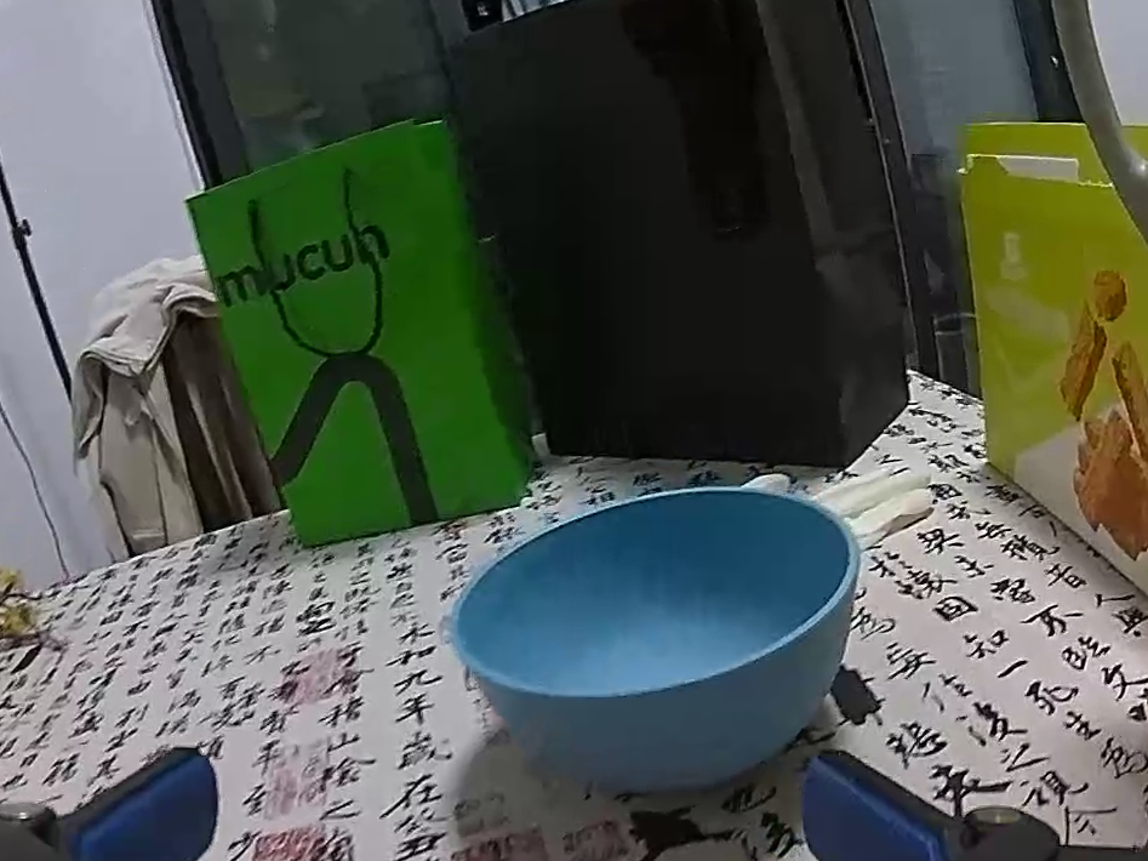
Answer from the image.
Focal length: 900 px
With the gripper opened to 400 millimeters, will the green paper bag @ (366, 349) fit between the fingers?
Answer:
Yep.
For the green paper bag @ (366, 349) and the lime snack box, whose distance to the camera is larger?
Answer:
The green paper bag.
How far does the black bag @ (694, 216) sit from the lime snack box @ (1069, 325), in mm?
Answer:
256 millimeters.
